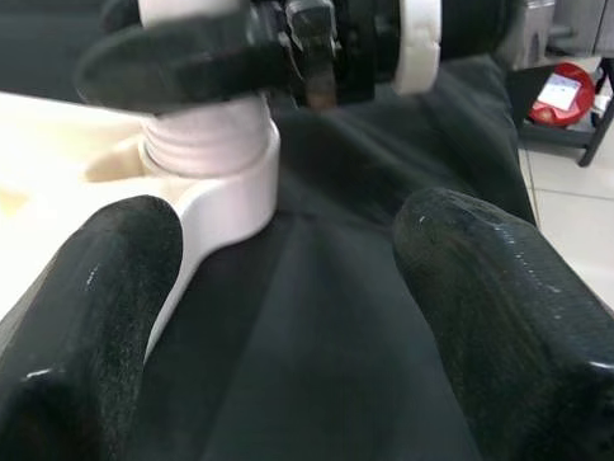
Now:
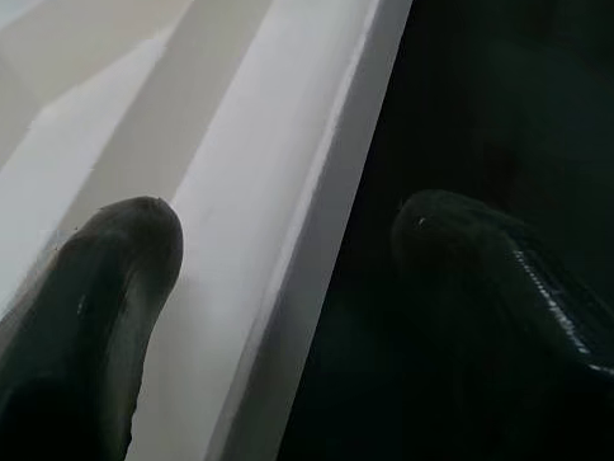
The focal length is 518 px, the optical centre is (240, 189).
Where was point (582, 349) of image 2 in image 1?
on the gripper
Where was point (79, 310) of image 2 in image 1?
on the gripper
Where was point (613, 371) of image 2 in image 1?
on the gripper
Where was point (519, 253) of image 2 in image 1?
on the gripper
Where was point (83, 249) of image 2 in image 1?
on the gripper
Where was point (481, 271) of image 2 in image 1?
on the gripper
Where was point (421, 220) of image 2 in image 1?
on the gripper
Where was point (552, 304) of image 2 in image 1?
on the gripper
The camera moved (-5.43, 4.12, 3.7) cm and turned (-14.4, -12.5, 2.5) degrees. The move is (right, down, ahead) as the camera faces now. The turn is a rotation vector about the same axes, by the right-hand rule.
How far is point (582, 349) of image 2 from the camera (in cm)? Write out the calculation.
Match in image 1: it moves with the camera, so can't triangulate
Depth ≈ 5.8 cm
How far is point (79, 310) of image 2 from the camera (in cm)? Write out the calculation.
Match in image 1: it moves with the camera, so can't triangulate
Depth ≈ 6.2 cm
